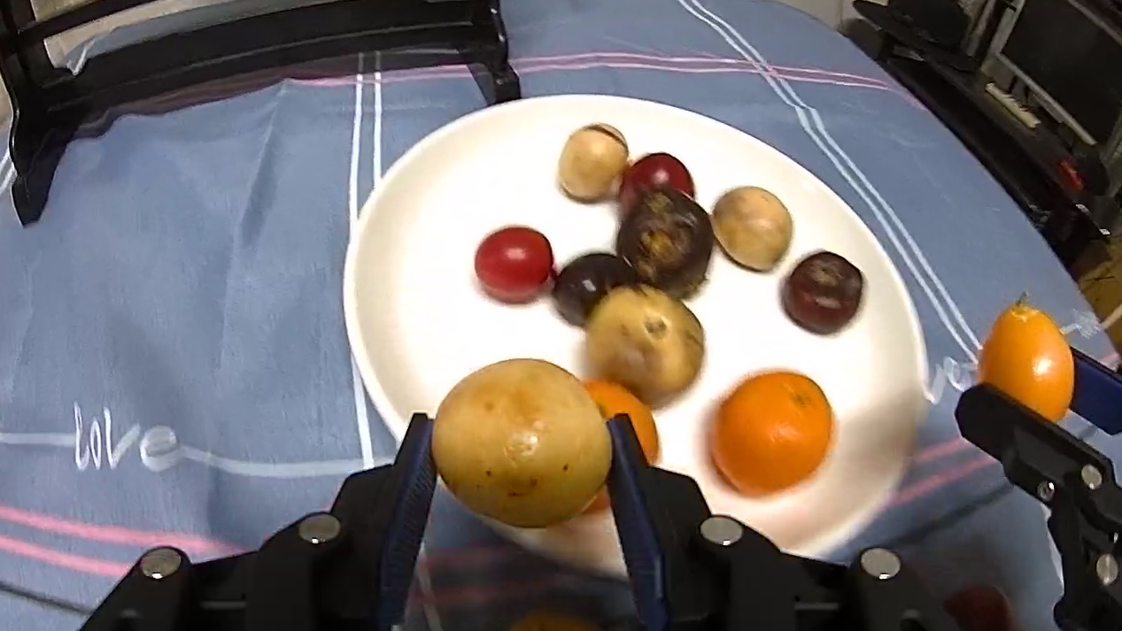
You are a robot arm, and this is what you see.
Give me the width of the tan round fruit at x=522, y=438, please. ~3.4 cm
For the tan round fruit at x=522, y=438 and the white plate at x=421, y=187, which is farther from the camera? the white plate
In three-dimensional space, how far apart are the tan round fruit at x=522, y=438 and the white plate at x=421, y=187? ~17.0 cm
